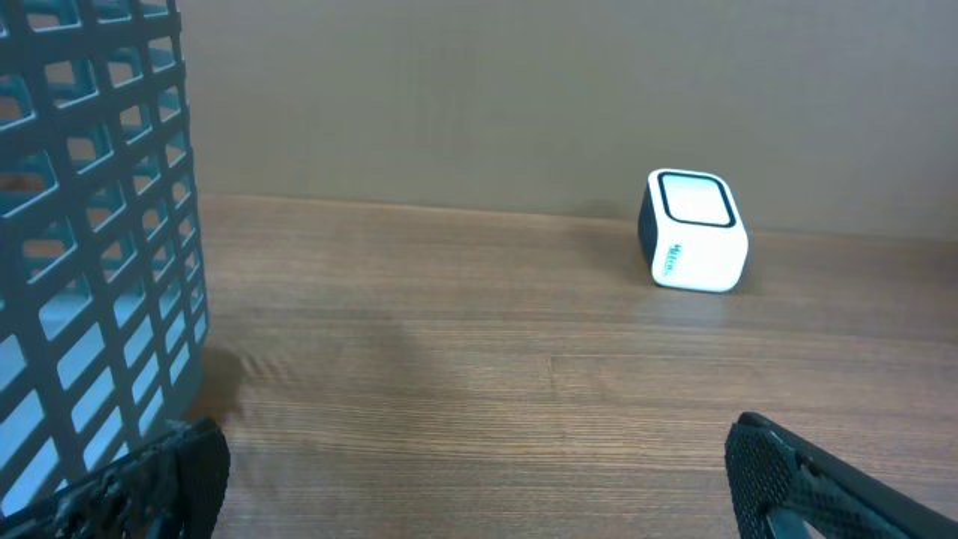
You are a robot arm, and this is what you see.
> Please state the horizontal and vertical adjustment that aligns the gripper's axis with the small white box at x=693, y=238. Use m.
right by 0.208, down by 0.109
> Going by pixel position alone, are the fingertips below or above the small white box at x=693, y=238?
below
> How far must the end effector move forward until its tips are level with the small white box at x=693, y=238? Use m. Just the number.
0.371
